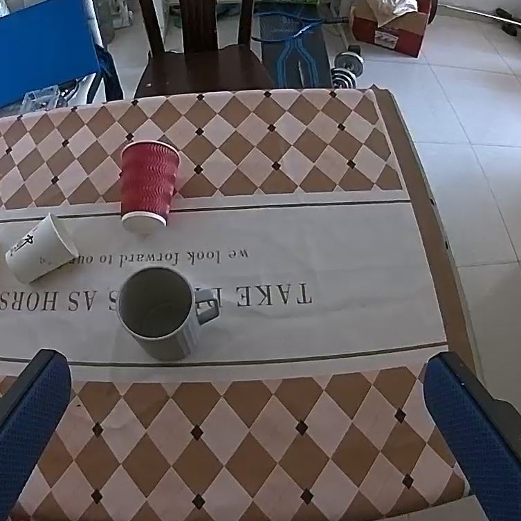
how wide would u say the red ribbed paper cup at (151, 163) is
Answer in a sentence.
A gripper closing on the red ribbed paper cup at (151, 163) needs an opening of about 0.08 m.
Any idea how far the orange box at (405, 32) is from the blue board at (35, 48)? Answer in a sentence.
The real-world distance between the orange box at (405, 32) and the blue board at (35, 48) is approximately 1.77 m.
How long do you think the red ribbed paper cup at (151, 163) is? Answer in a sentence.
The estimated length of the red ribbed paper cup at (151, 163) is 0.13 m.
